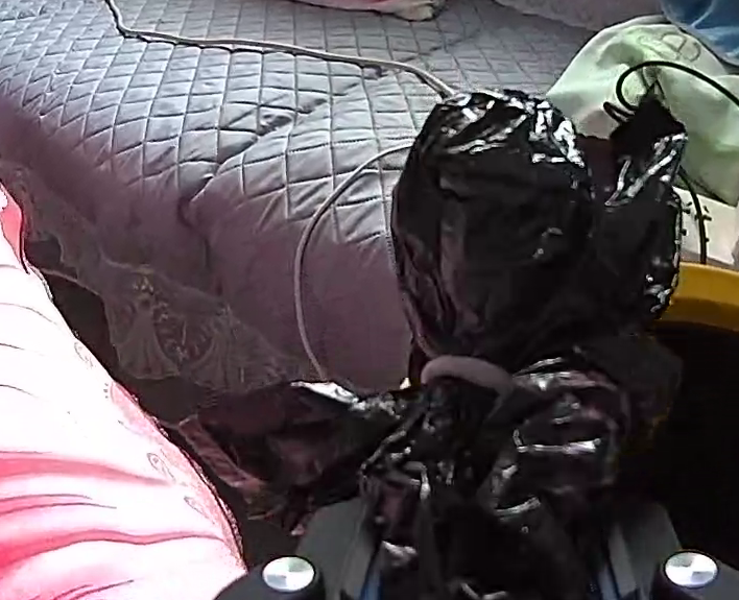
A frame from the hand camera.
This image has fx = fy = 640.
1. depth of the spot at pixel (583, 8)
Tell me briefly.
It's about 78.7 centimeters away.
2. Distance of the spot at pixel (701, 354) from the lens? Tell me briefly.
It's roughly 26.5 centimeters from the lens.
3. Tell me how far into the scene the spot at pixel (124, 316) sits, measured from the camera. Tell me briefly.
58.3 centimeters or so.
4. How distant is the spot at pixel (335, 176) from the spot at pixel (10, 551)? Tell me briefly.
It's about 37.8 centimeters.
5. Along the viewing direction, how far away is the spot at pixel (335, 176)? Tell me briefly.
48.7 centimeters from the camera.
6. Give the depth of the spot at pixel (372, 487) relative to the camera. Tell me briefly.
Close to 9.8 centimeters.
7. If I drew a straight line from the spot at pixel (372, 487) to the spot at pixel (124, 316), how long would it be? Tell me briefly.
Roughly 53.9 centimeters in a straight line.
